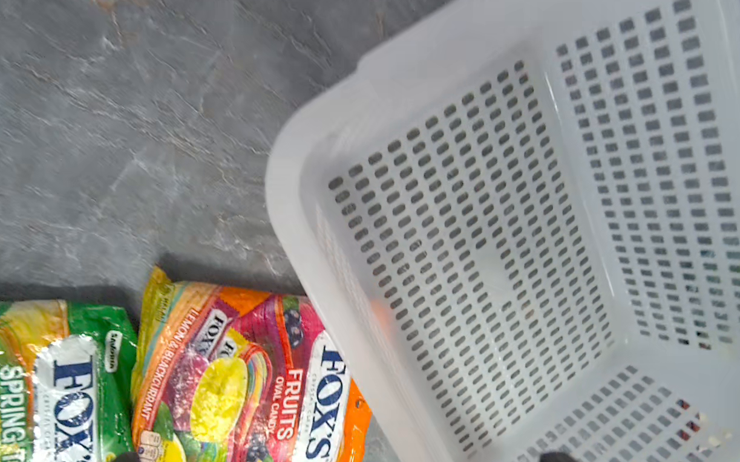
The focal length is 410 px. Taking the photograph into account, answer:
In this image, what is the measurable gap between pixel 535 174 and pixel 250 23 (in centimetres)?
23.7

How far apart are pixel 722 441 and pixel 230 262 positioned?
39.3cm

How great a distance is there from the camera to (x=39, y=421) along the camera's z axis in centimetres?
21.5

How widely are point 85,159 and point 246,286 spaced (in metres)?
0.12

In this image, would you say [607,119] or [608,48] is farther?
[607,119]

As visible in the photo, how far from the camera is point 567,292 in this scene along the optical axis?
0.37 meters

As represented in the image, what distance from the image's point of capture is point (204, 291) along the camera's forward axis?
0.24 meters

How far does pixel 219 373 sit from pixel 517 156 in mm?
261

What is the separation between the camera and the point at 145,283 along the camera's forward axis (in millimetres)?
246

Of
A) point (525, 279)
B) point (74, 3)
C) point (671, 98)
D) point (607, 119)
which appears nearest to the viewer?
point (74, 3)

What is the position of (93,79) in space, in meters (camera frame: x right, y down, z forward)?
(-0.157, -0.080, 0.220)

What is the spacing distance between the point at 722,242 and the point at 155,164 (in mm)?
375

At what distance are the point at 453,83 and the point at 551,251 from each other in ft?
0.52

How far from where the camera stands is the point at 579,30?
293 mm

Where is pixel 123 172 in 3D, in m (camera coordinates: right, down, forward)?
(-0.148, -0.033, 0.232)

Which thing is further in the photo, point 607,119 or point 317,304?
point 607,119

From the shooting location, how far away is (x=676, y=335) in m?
0.37

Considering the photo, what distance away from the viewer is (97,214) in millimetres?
231

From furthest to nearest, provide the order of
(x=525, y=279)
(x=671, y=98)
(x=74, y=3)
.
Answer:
(x=525, y=279) > (x=671, y=98) > (x=74, y=3)

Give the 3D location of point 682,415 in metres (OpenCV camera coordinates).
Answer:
(0.253, 0.142, 0.354)

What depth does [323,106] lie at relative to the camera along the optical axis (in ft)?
0.55

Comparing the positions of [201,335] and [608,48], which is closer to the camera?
[201,335]

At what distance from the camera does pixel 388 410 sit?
197mm
